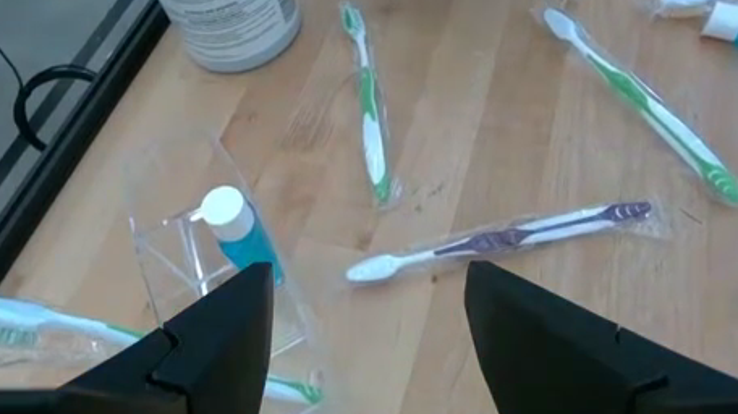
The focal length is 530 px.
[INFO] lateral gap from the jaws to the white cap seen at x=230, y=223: left 0.054 metres
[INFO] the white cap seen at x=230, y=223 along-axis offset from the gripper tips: 0.140 metres
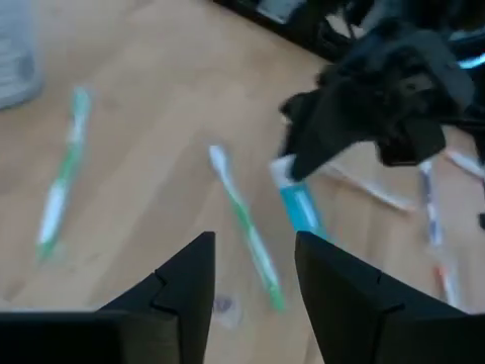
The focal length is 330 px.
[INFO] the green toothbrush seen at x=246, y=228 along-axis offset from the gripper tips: 0.196 metres
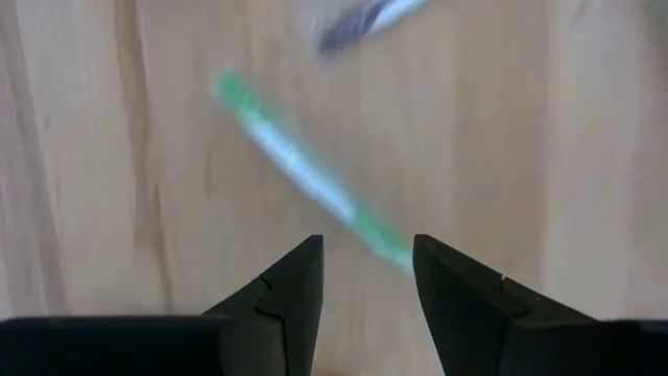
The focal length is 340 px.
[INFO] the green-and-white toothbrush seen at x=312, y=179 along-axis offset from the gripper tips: 0.043 metres
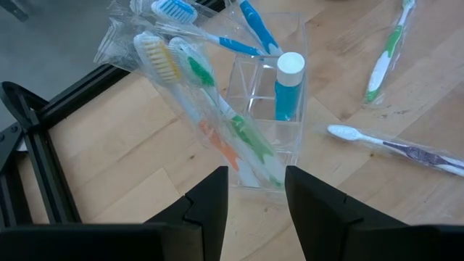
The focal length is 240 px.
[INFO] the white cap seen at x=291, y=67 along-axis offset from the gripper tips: 0.104 metres
